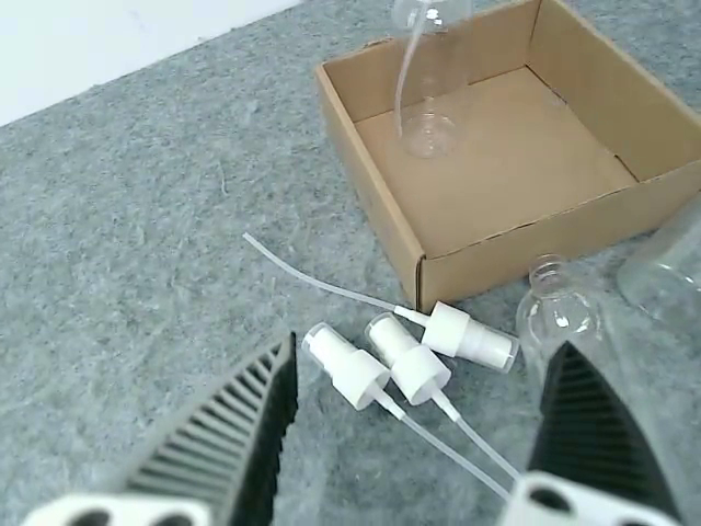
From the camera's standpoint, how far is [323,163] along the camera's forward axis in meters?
0.35

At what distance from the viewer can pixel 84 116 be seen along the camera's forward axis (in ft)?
1.41

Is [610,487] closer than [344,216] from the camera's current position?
Yes

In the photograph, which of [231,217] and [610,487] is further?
[231,217]

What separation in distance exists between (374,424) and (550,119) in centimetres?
24.7

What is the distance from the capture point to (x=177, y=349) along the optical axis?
11.40 inches

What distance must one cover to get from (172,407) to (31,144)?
29.1cm

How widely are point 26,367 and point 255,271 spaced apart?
146mm

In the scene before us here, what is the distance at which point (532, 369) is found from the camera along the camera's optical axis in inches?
9.27

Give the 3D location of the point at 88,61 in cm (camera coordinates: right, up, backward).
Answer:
(-24.6, 19.3, -46.5)

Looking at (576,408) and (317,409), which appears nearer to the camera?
(576,408)

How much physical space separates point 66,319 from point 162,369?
82 mm

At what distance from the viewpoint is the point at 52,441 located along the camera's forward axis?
0.27 meters

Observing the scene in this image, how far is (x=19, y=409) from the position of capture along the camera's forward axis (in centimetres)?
28.2

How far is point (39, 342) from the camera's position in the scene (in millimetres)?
305

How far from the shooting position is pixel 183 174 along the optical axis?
0.37 metres

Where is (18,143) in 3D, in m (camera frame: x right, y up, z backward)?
(-0.284, 0.106, -0.423)

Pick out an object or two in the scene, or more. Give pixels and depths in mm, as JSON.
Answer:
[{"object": "cardboard box", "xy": [548, 235], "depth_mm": 246}]
